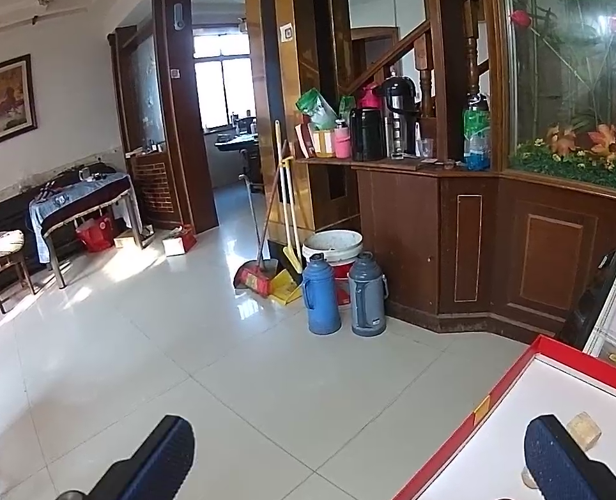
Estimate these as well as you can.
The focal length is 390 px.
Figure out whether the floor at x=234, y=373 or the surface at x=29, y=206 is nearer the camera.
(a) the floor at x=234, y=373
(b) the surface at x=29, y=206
a

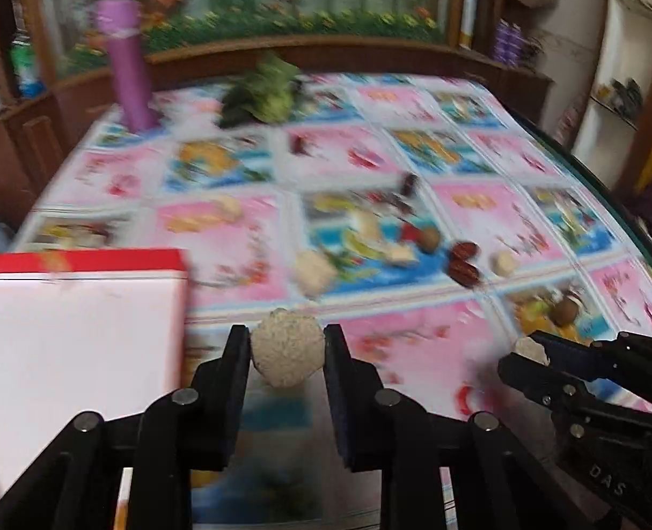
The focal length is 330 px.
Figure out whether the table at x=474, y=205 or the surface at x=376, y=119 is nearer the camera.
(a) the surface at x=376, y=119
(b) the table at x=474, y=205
b

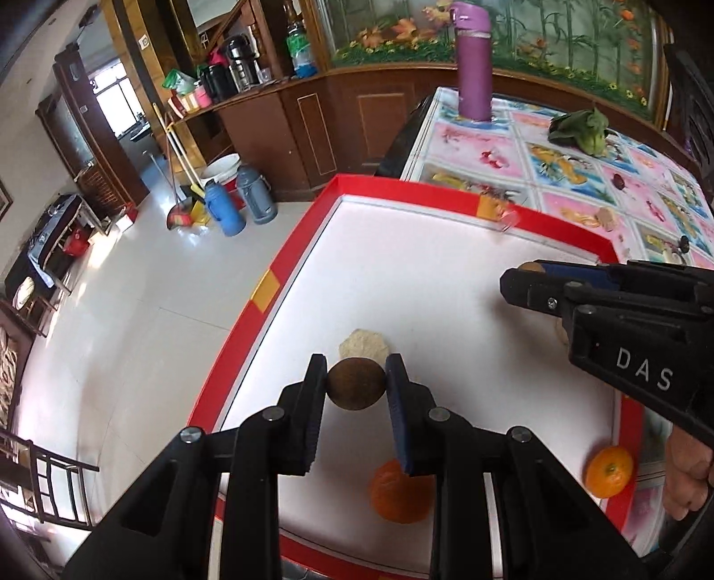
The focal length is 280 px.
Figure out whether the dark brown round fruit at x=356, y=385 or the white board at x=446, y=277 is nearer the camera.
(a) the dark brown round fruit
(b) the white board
a

